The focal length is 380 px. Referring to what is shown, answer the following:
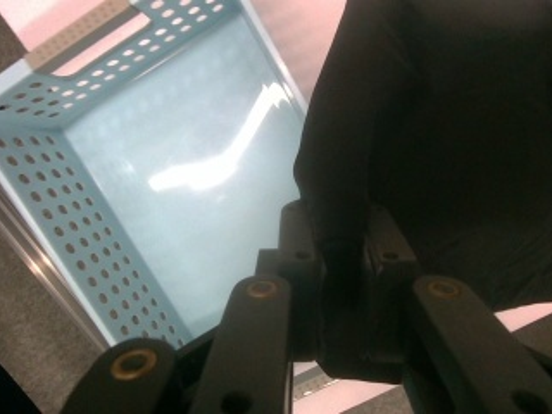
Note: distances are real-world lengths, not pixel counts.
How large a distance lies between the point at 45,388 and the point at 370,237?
1.42 metres

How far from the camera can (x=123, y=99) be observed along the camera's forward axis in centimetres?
32.8

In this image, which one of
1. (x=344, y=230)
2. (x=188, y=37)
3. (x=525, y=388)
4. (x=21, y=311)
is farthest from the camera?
(x=21, y=311)

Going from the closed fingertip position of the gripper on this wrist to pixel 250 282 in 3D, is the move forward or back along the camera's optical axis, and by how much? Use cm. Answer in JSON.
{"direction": "back", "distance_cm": 3.7}

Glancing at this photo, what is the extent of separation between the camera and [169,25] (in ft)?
0.91

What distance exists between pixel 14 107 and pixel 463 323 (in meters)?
0.32

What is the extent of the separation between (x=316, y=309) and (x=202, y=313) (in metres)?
0.30

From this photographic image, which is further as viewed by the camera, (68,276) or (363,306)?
(68,276)

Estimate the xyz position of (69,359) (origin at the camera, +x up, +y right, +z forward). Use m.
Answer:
(-0.461, -0.620, 1.154)

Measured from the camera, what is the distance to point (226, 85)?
0.32 meters

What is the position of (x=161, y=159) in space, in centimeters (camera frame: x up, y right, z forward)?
(4.2, -10.0, 33.4)

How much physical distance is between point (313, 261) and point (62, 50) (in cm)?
24.5

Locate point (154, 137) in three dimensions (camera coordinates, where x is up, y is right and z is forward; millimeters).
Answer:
(61, -105, 331)

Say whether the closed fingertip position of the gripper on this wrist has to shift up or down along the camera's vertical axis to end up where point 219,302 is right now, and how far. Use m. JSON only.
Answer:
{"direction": "down", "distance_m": 0.083}

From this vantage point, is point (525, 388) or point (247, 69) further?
point (247, 69)

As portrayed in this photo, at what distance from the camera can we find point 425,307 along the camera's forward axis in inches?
2.57

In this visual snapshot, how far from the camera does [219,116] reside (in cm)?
32.2

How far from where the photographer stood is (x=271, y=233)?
0.34 meters

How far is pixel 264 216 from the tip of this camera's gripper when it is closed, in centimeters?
22.4

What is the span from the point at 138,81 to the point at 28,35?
0.10 meters

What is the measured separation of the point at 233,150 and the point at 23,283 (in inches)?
42.76

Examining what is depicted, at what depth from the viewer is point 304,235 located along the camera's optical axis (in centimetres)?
9.4

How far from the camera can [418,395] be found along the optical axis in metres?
0.07

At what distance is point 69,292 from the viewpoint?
1105mm

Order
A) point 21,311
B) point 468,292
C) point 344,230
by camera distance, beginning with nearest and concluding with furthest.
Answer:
point 468,292
point 344,230
point 21,311

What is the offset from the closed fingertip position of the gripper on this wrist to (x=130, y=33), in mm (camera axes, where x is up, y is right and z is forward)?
(130, -118, 156)

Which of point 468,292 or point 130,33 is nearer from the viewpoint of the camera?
point 468,292
